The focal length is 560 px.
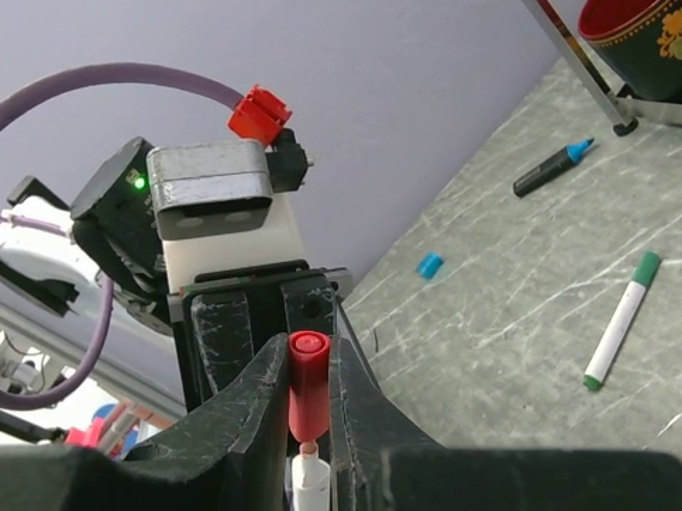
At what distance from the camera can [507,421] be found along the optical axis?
0.466 metres

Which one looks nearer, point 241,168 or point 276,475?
point 276,475

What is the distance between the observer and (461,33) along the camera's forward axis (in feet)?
2.562

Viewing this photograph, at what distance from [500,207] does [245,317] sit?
51.5cm

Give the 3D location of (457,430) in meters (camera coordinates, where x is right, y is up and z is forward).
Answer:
(0.107, -0.161, 0.505)

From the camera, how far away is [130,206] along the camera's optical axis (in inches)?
10.57

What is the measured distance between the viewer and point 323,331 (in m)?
0.225

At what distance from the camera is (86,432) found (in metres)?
1.434

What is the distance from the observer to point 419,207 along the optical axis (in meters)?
0.852

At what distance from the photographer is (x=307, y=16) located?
73.5 cm

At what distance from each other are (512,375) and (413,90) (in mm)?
455

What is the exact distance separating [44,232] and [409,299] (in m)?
0.426

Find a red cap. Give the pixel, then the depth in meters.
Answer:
(309, 383), 0.140 meters

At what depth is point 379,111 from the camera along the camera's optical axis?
79.4 centimetres

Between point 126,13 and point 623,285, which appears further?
point 126,13

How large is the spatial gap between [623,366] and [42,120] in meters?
0.710

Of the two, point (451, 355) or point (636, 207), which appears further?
point (451, 355)

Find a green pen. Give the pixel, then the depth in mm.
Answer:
(617, 320), 431 mm

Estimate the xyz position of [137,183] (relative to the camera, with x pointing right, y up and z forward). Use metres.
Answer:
(-0.099, 0.035, 0.268)
